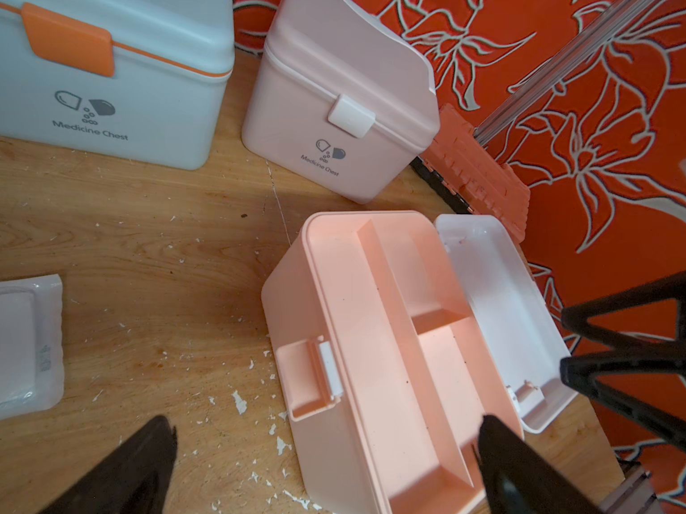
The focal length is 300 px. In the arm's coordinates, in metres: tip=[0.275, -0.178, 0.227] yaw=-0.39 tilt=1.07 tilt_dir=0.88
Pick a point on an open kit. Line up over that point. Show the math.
Open kit: at (381, 349)
Spot straight below the gripper: (209, 440)
Gap right in the picture ≈ 0.108 m
Gap up in the picture ≈ 0.061 m
Picture right, in the arm's axes = (cos(yaw), sin(yaw)) = (cos(-0.39), sin(-0.39)) = (0.925, -0.380)
Picture up, in the arm's axes = (-sin(yaw), cos(yaw)) = (0.380, 0.925)
Move = gap right × picture right + gap up × picture up = 0.108 × (0.925, -0.380) + 0.061 × (0.380, 0.925) = (0.123, 0.015) m
Goal = tip + move = (0.275, -0.178) + (0.123, 0.015) = (0.398, -0.163) m
Length of the move = √(0.123² + 0.015²) = 0.124 m
Lined up before moving (within 0.02 m)? 0.124 ≥ 0.02, so no
